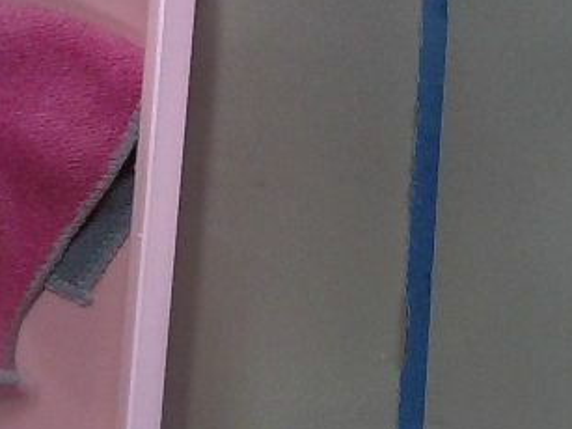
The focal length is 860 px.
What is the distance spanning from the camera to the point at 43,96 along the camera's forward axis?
0.311 meters

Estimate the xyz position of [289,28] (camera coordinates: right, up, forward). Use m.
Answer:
(0.001, 0.071, 0.325)

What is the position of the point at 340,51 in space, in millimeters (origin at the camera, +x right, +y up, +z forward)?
(21, 62, 325)

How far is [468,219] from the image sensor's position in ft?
1.073

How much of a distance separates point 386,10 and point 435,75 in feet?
0.102

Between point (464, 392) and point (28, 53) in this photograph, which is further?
point (464, 392)

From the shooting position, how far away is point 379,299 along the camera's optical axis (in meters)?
0.331

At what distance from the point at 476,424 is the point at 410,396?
27 millimetres

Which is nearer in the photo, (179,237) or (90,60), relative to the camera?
(90,60)

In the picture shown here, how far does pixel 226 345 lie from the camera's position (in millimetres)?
335

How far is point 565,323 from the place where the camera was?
1.076 feet

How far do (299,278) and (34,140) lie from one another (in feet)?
0.359

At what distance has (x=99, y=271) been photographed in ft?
1.090

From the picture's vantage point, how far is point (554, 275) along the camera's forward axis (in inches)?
12.88

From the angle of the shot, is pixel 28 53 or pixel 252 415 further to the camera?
pixel 252 415

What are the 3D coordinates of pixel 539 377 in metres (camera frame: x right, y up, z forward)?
(0.097, -0.062, 0.330)

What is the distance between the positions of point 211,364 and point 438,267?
9.5 cm

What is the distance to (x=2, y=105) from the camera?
12.14 inches

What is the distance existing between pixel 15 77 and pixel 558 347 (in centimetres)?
22.4

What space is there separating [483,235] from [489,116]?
46 mm

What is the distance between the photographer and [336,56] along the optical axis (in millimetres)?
325
